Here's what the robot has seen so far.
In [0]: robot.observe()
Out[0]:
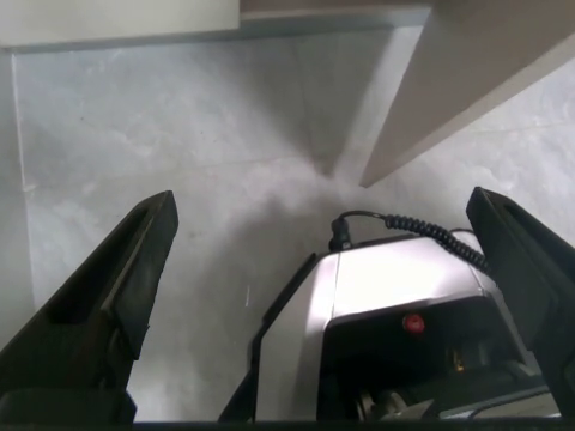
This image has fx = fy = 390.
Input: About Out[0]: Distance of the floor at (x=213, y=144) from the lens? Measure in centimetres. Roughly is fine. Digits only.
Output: 81
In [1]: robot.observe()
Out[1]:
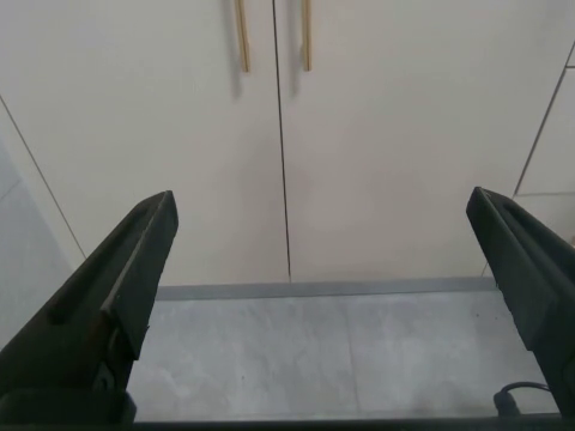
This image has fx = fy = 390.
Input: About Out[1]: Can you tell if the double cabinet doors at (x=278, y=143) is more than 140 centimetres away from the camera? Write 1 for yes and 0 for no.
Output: 0
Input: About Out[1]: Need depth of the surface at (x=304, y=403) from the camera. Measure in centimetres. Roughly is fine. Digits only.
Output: 75
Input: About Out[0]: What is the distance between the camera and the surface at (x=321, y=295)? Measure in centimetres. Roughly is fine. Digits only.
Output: 53
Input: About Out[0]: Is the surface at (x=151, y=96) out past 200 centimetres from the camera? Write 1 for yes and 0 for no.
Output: 0
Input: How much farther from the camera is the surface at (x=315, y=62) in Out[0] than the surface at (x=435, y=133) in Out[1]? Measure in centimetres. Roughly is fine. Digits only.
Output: 25
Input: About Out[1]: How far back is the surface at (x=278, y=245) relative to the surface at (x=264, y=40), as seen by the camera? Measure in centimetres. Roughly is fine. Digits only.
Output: 23
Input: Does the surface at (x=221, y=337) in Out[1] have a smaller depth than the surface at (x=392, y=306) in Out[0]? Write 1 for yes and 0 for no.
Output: 0
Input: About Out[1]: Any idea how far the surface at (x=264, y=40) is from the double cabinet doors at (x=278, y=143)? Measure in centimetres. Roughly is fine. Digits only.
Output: 16
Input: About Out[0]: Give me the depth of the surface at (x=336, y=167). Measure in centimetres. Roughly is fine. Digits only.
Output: 84
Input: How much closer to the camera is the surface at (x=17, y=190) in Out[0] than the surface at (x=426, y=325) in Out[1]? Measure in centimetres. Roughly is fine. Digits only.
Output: 13
